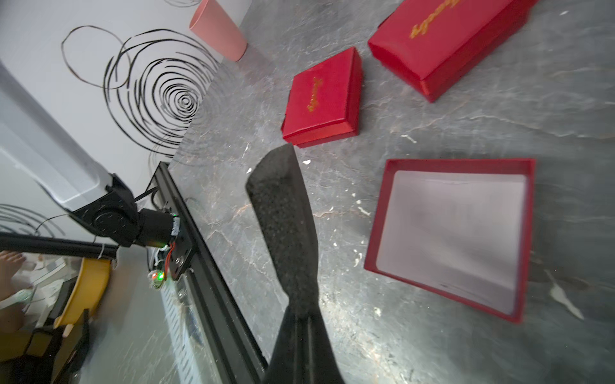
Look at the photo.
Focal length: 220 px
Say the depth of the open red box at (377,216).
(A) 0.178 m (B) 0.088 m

(A)

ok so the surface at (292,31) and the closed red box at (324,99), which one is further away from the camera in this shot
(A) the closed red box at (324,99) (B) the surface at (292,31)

(B)

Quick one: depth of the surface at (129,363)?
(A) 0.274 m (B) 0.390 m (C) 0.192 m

(B)

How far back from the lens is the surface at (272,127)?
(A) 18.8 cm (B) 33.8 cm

(B)

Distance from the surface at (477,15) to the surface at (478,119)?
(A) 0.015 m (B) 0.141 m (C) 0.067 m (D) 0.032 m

(C)

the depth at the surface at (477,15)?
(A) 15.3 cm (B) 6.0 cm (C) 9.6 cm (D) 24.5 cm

(A)

